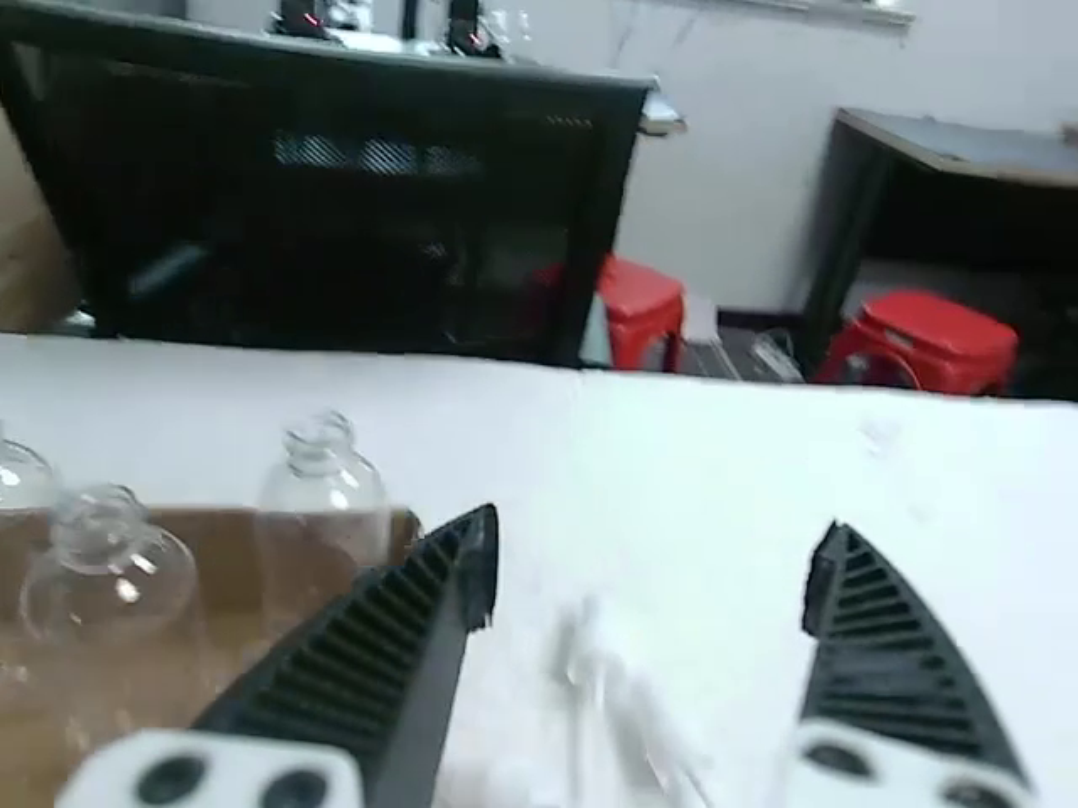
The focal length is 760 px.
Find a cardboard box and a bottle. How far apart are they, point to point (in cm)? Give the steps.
Cardboard box: pixel (36, 758), depth ≈ 24.8 cm
Bottle: pixel (324, 505), depth ≈ 23.6 cm
Gap across the image ≈ 13.1 cm
Depth gap = 24.8 - 23.6 = 1.2 cm
Straight-line distance = sqrt(gap across the image^2 + depth gap^2) = sqrt(13.1^2 + 1.2^2) = 13.2 cm
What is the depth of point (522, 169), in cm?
53.9
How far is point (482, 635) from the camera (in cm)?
31.7
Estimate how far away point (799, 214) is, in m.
2.33
